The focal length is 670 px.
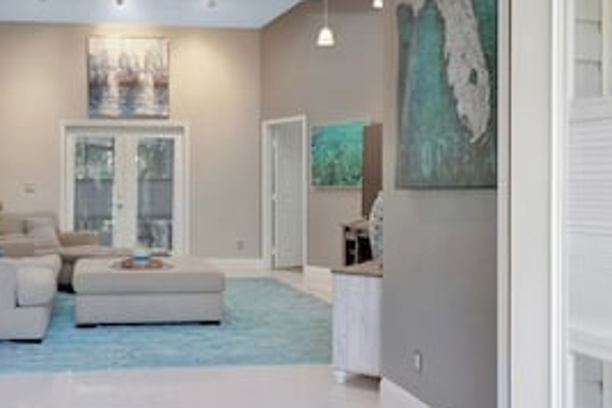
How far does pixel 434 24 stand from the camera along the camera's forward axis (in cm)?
311

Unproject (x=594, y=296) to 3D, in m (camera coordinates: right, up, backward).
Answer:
(0.66, -0.22, -1.70)

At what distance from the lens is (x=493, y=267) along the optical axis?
2628mm

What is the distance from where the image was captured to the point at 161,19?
879 cm

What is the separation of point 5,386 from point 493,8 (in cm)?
323

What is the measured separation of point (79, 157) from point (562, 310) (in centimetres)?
820

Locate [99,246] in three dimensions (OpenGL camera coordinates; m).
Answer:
(-2.71, -0.55, -8.35)

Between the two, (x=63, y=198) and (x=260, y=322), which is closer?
(x=260, y=322)

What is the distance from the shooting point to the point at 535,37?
1800 millimetres

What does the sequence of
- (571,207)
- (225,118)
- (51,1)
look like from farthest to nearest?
1. (225,118)
2. (51,1)
3. (571,207)

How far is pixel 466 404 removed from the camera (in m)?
2.83

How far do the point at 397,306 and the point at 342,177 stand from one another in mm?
5072

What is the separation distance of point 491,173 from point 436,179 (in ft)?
1.54

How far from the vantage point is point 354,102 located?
849 cm

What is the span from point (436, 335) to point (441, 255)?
36 centimetres

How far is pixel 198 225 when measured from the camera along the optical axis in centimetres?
940

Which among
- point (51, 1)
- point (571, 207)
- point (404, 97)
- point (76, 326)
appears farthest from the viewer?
point (51, 1)

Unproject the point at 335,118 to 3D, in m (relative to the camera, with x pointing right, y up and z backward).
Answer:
(0.32, 1.09, -8.63)

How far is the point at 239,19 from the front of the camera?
29.9 ft

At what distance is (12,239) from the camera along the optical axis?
22.7ft

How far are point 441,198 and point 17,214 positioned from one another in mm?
6418

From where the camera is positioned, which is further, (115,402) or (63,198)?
(63,198)
